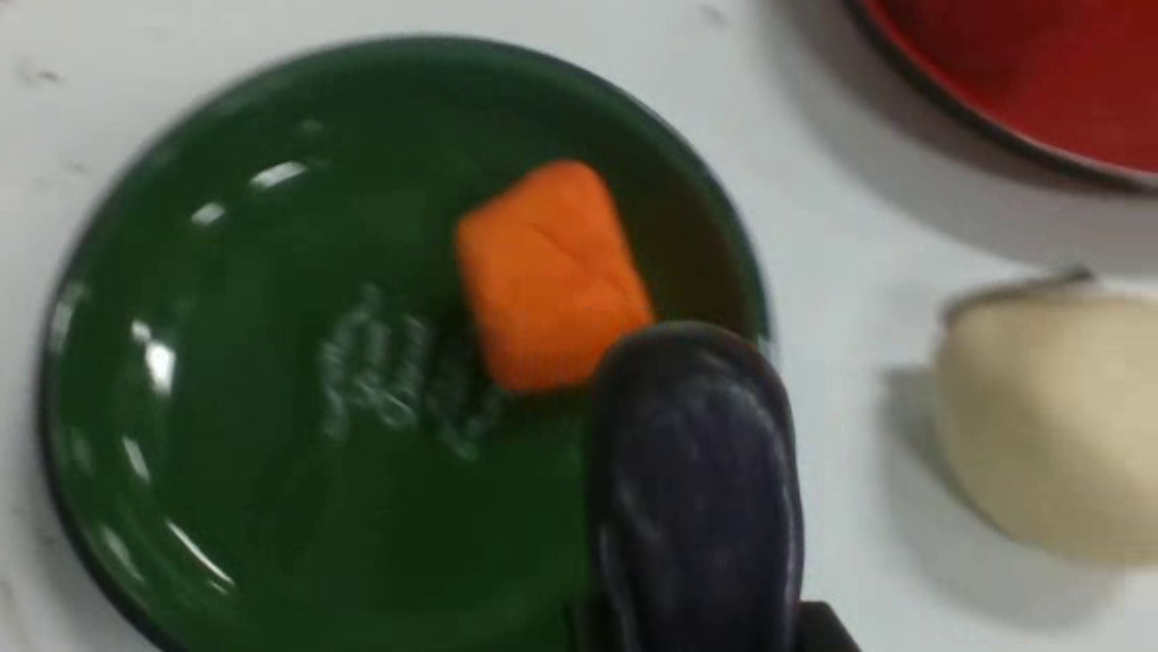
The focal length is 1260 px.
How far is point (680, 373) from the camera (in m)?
0.175
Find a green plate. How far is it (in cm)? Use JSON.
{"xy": [298, 486], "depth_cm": 39.6}
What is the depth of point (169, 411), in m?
0.404
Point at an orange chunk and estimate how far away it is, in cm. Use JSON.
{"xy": [555, 288], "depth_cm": 36.2}
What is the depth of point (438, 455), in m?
0.397
